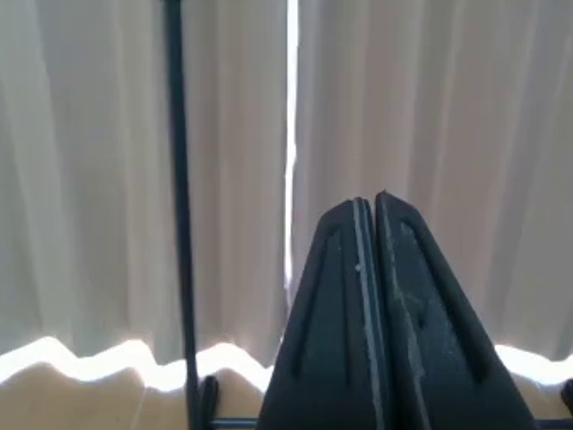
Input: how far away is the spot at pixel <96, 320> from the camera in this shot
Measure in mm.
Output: 1146 millimeters
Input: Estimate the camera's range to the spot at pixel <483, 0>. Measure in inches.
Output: 34.9 inches
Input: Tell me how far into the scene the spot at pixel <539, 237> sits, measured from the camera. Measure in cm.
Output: 105.1 centimeters
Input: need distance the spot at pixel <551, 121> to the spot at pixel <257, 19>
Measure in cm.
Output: 54.1 centimeters
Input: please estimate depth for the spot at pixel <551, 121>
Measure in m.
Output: 0.961 meters
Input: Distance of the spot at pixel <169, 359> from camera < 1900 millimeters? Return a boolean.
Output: true
